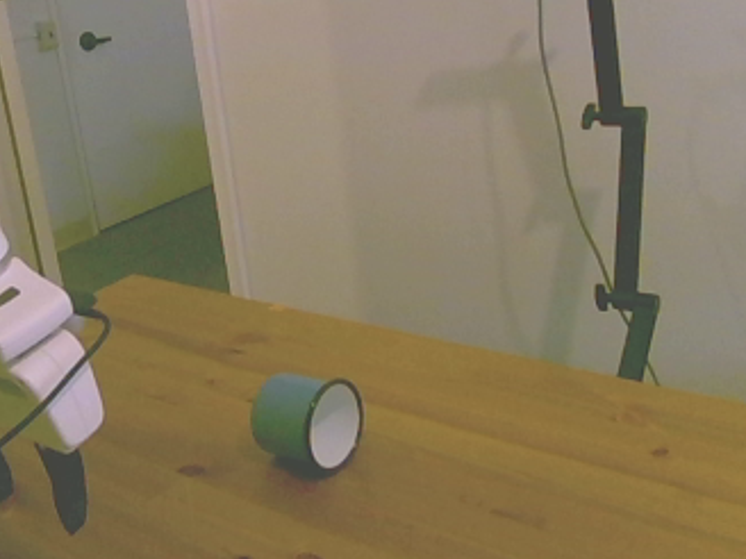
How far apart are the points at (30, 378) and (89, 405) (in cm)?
5.0
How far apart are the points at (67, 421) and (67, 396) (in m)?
0.02
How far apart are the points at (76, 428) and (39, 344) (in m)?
0.06
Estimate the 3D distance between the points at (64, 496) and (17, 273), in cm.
17.2
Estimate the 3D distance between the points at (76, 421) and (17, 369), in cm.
5.5
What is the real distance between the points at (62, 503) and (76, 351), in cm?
13.4
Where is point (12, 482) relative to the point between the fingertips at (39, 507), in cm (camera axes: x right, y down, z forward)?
-2.9, -1.0, 2.7
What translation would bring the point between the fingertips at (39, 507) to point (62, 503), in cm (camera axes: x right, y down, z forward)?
2.9, -2.2, -5.0
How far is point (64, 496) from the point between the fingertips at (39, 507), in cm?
6.4
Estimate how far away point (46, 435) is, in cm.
61.6
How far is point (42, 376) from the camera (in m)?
0.59
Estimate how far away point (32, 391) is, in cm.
59.1
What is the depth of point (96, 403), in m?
0.62
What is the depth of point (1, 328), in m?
0.58
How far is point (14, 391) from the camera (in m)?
0.62
